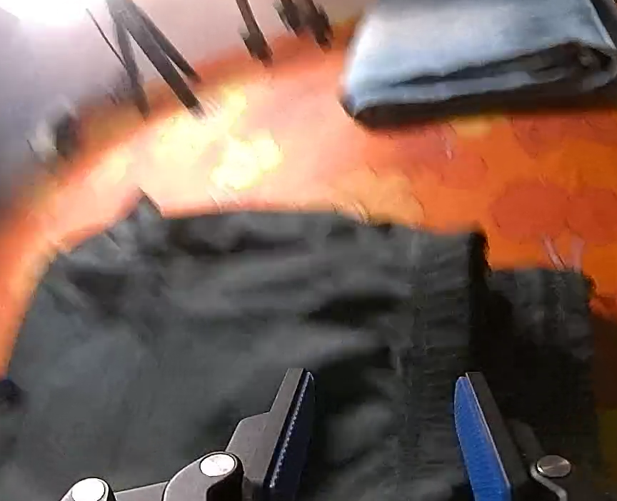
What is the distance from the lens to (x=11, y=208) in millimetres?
671

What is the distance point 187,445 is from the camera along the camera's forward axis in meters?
0.213

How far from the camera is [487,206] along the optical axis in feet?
0.846

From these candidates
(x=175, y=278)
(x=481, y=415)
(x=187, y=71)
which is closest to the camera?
(x=481, y=415)

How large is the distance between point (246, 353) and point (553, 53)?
293 millimetres

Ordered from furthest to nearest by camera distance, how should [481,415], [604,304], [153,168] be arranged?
[153,168]
[604,304]
[481,415]

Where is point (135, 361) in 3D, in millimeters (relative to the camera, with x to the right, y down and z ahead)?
(-114, 70, 266)

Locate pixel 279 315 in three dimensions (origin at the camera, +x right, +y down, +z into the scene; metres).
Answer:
(-0.015, 0.033, 0.225)

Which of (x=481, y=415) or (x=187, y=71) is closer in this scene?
(x=481, y=415)

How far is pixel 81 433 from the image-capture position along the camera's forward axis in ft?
0.846

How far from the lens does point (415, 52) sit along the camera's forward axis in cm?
35.3

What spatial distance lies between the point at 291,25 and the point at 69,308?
45.0 cm

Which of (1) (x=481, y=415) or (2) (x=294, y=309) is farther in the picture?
(2) (x=294, y=309)

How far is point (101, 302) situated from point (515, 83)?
1.154ft

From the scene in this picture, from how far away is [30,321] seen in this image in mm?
368

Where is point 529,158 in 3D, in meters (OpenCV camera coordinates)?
(0.147, -0.065, 0.268)

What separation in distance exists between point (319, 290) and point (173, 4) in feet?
1.844

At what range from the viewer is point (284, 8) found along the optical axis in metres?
0.533

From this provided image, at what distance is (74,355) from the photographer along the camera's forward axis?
30.2 centimetres

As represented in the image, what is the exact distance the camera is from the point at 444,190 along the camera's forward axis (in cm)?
28.0

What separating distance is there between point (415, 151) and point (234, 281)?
0.162 m

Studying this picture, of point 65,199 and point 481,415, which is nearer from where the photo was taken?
point 481,415
